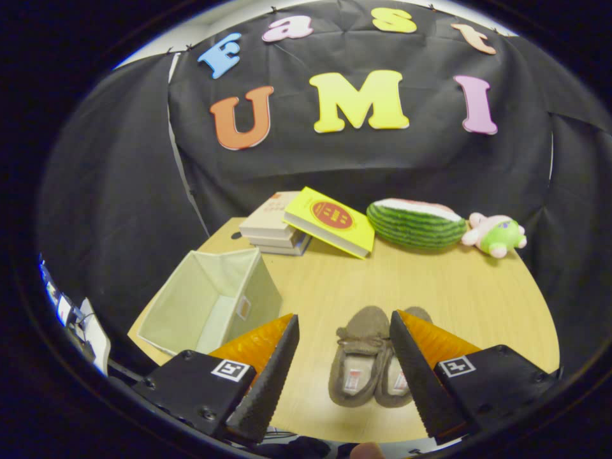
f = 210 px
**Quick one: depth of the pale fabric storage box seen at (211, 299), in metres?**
approximately 0.460 metres

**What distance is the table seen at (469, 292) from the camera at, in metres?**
approximately 0.340 metres

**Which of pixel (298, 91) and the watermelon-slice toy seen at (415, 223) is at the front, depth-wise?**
the watermelon-slice toy seen at (415, 223)

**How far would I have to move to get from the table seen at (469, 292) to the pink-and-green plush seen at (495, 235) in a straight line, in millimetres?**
approximately 199 millimetres

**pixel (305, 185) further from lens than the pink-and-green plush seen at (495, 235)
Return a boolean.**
true

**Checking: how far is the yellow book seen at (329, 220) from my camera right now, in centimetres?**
approximately 56.9 centimetres

